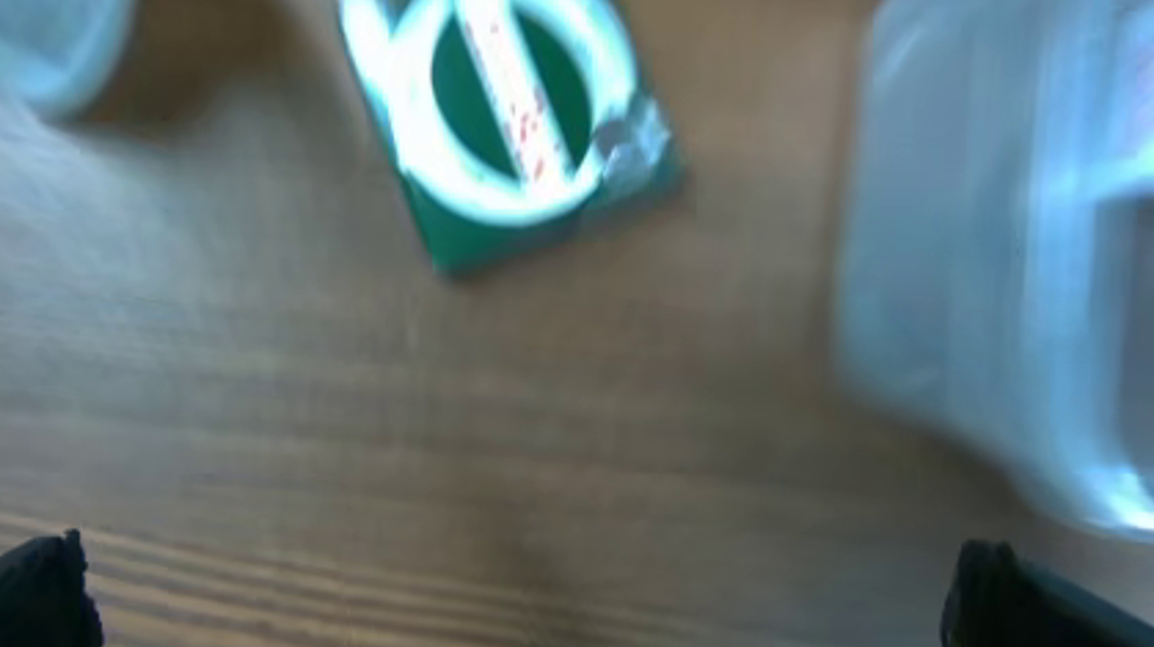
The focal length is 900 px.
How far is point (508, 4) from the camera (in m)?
0.204
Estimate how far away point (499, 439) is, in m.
0.229
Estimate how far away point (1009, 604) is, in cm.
8.4
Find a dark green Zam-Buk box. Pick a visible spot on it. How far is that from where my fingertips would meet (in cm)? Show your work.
Where the fingertips would meet: pixel (513, 583), depth: about 9.5 cm
Dark green Zam-Buk box: pixel (505, 83), depth: about 20.4 cm
Forward = object depth - fingertip depth = 20.4 - 9.5 = 10.9 cm
Right of the fingertips: about -0.3 cm
Down from the fingertips: about -7.5 cm
Straight-line distance = sqrt(forward^2 + right^2 + down^2) = sqrt(10.9^2 + (-0.3)^2 + (-7.5)^2) = 13.2 cm
